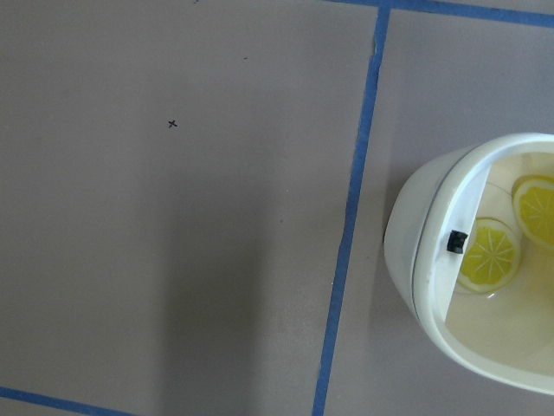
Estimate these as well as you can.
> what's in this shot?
A grey surface marked with blue lines, with a white rounded container at the right holding yellow citrus-slice shapes.
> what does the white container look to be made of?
It looks like smooth plastic, though it could be ceramic.
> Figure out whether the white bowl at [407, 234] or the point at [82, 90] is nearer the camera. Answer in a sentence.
In the comparison between the point at [82, 90] and the white bowl at [407, 234], the closer to the camera is the white bowl at [407, 234].
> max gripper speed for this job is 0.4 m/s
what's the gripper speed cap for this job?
0.4 m/s
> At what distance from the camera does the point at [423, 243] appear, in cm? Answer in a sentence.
Seen from the camera, the point at [423, 243] lies at a depth of 21.5 centimetres.
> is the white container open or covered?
open at the top
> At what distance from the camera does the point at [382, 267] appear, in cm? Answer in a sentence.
In this image, the depth of the point at [382, 267] is roughly 35.0 centimetres.
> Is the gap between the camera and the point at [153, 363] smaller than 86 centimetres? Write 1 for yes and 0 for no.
1
